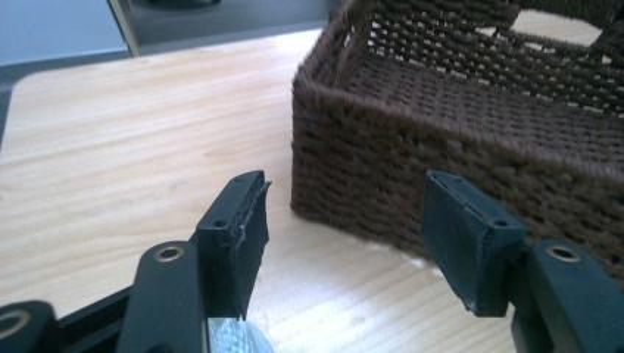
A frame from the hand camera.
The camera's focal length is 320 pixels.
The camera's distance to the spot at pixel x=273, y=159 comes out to 0.29 meters.
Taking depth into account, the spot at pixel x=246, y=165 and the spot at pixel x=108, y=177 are 0.11 meters apart.
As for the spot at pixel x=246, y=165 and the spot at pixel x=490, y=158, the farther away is the spot at pixel x=246, y=165.
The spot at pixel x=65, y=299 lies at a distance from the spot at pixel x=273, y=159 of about 0.18 meters.
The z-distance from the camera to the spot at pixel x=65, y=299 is 0.20 meters.
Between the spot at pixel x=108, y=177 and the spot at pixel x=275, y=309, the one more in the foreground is the spot at pixel x=275, y=309.
